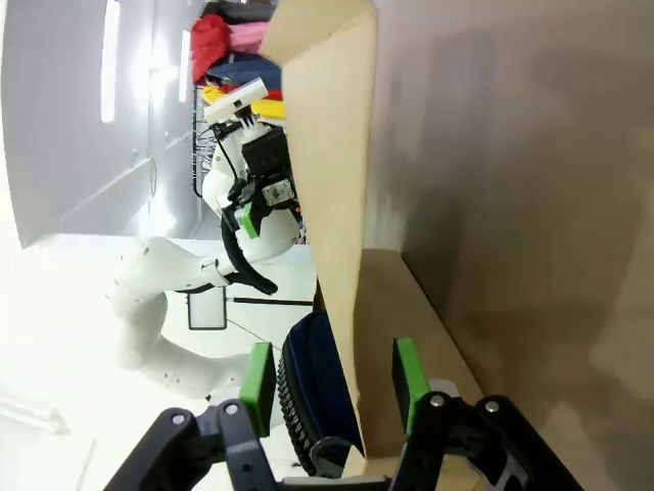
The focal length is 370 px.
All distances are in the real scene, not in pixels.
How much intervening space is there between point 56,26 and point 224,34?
4.464ft

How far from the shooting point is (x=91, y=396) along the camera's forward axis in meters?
2.188

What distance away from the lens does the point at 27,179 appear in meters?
1.703

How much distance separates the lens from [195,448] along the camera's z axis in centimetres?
9.4

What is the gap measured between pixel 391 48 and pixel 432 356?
36.7 cm

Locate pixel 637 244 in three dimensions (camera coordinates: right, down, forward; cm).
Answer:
(11.2, -0.3, 10.1)

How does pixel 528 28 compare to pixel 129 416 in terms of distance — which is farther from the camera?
pixel 129 416

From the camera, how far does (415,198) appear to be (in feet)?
1.124

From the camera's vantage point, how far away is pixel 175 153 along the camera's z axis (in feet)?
15.507

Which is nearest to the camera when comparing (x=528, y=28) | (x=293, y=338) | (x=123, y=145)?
(x=528, y=28)

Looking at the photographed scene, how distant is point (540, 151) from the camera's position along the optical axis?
15.9 cm

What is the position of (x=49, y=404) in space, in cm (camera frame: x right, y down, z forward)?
(-224.8, 121.5, 221.7)

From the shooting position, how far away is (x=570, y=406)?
12.9cm

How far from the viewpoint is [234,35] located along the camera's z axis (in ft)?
5.139

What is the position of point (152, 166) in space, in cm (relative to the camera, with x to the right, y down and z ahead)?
(-204.4, -102.7, 393.0)

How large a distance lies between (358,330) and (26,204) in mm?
2398

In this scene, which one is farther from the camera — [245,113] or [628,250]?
[245,113]

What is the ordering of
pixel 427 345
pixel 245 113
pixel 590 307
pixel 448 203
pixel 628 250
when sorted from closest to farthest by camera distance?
1. pixel 628 250
2. pixel 590 307
3. pixel 427 345
4. pixel 448 203
5. pixel 245 113

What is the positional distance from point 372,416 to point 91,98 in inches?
125.24

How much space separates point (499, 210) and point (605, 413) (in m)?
0.129

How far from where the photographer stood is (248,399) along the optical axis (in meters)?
0.111

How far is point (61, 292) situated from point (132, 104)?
2.222 m
